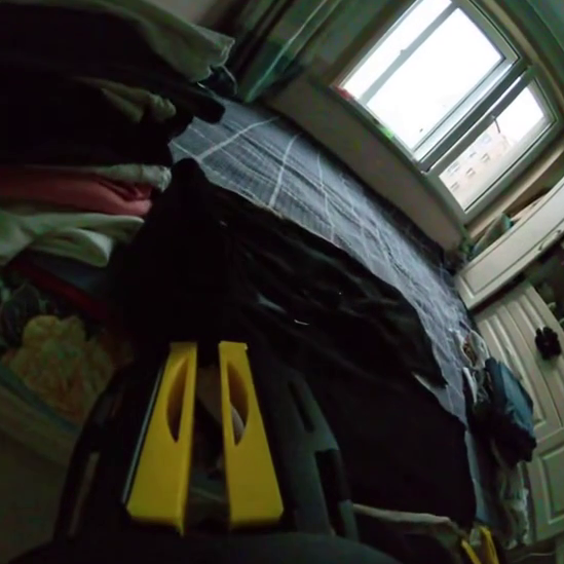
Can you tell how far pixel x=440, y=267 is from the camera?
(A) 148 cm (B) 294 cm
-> B
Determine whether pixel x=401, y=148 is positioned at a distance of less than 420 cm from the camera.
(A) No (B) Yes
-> B
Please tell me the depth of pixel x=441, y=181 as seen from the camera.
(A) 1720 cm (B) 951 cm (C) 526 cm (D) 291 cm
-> D
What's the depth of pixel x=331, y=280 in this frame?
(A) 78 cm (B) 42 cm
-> A
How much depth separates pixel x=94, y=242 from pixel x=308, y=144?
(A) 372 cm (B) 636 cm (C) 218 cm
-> C
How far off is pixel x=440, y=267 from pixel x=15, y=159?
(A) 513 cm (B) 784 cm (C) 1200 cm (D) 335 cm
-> D
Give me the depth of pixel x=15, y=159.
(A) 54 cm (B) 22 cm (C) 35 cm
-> B
